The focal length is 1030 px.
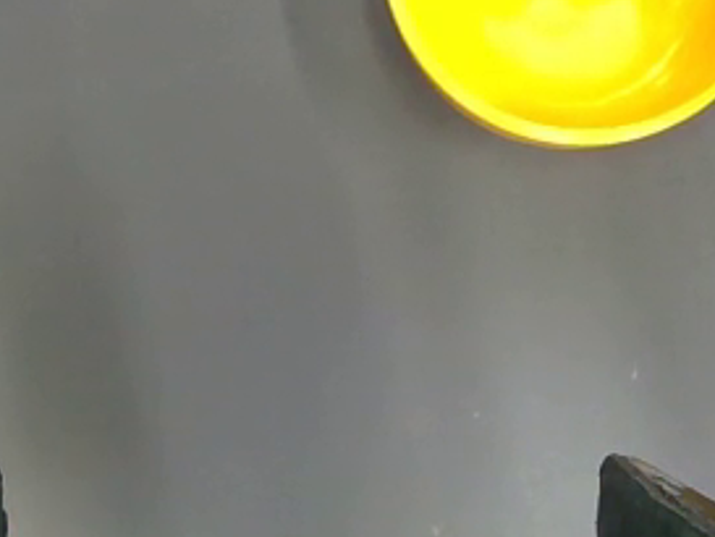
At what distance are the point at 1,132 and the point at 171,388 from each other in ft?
0.350

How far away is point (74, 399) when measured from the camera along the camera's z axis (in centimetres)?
33.5

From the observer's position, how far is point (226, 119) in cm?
34.8

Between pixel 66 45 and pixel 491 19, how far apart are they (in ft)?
0.470

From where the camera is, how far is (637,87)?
0.318m

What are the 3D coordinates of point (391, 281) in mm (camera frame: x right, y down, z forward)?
(11, 5, 340)

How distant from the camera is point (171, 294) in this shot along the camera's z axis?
0.340 metres

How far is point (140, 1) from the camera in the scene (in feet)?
1.164

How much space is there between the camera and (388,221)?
343mm

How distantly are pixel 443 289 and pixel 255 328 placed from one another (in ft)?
0.208

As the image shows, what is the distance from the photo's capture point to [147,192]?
1.132 ft

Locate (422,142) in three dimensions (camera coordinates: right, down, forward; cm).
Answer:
(2.1, -4.1, 34.7)

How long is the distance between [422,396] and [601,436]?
59 mm

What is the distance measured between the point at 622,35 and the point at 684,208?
0.196 feet

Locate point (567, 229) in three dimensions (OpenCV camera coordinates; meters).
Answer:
(0.068, -0.012, 0.342)

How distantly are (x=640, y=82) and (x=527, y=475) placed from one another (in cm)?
12.7

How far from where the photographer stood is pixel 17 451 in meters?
0.333

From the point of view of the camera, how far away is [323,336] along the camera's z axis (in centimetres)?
33.8
